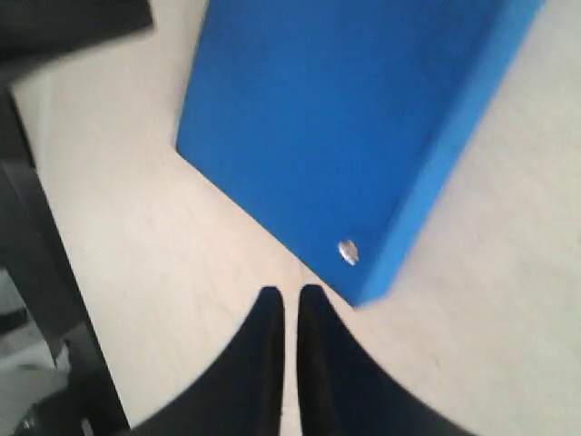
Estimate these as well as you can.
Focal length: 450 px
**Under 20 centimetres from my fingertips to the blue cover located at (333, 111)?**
yes

